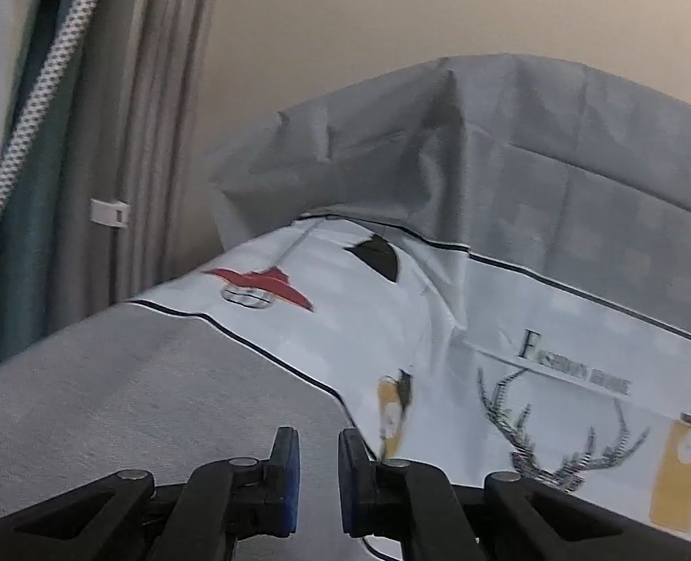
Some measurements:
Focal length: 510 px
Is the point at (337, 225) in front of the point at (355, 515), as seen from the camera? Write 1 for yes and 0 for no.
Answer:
0
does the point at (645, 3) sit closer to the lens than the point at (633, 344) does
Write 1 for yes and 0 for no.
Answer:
0
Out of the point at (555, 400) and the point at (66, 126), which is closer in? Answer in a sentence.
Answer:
Of the point at (555, 400) and the point at (66, 126), the camera is closer to the point at (555, 400).
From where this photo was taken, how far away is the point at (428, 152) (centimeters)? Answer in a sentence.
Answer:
Seen from the camera, the point at (428, 152) lies at a depth of 50.2 centimeters.
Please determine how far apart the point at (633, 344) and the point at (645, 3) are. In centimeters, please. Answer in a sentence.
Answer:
The point at (645, 3) lies at a distance from the point at (633, 344) of about 47.4 centimeters.
